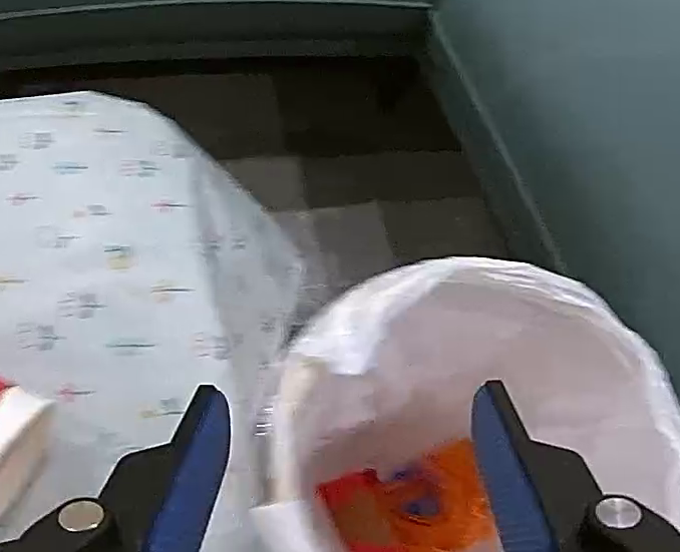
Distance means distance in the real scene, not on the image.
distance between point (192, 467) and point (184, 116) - 1.005m
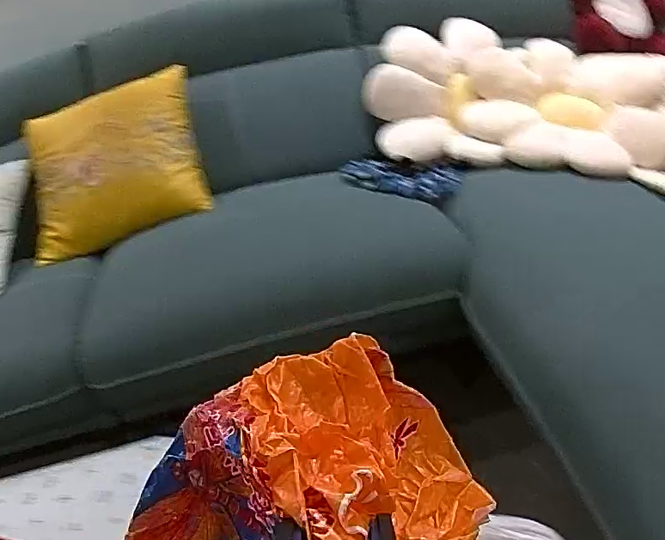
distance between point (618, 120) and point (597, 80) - 0.159m
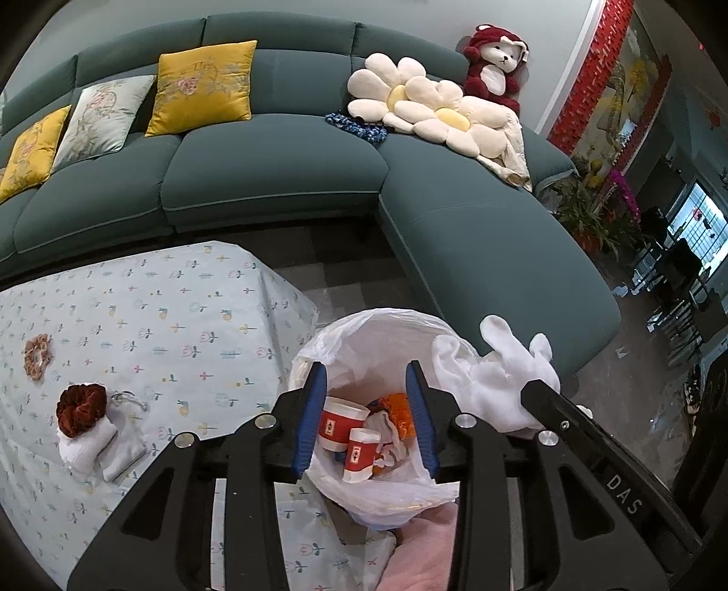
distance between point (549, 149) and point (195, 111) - 1.583m
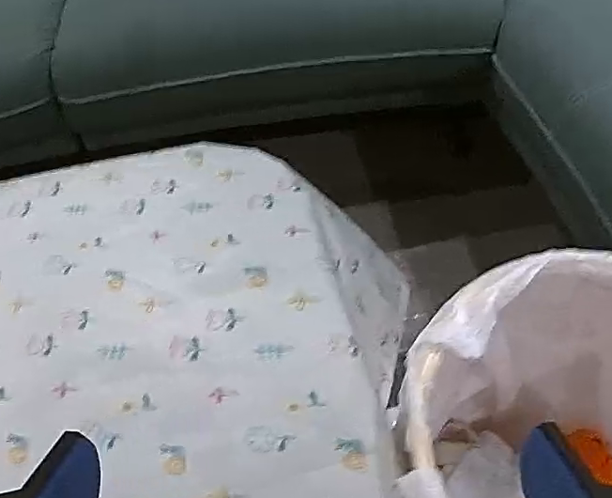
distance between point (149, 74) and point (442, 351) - 0.628m
